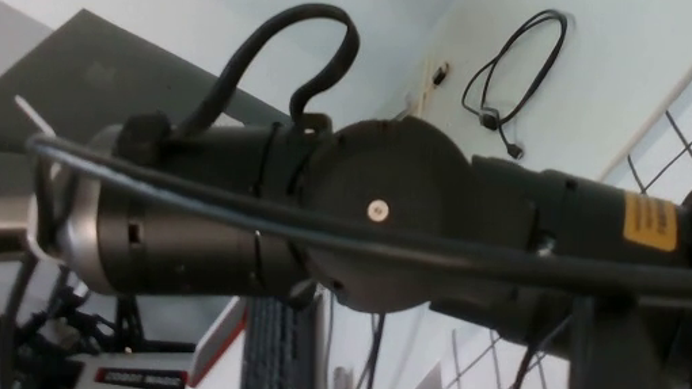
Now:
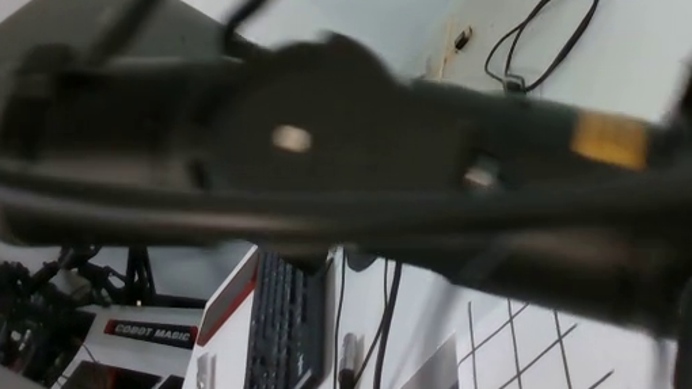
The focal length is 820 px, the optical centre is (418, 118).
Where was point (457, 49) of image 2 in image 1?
[435, 84]
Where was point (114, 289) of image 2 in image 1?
[103, 337]
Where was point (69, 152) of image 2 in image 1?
moved
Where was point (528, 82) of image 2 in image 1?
[502, 114]
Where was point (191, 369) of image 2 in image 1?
out of view
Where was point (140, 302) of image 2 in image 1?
[129, 349]
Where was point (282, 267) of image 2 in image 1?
[272, 306]
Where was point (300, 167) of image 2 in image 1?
moved
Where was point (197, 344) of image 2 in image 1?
[188, 387]
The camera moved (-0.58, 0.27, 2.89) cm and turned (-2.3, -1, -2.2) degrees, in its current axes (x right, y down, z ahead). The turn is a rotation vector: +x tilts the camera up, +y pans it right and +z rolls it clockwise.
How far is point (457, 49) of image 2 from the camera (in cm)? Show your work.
In image 1: (435, 84)
Lens distortion: small
With the camera's turn undone = (435, 84) rotated by (2.3, 1, 2.2) degrees = (451, 52)
Shift in x = 451 − 457 = -6 px, too small to triangulate
Estimated depth ≈ 97.8 cm
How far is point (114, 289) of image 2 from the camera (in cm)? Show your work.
In image 1: (103, 337)
Lens distortion: small
With the camera's turn undone = (103, 337) rotated by (2.3, 1, 2.2) degrees = (115, 289)
Shift in x = 115 − 114 = 1 px, too small to triangulate
Estimated depth ≈ 261.6 cm
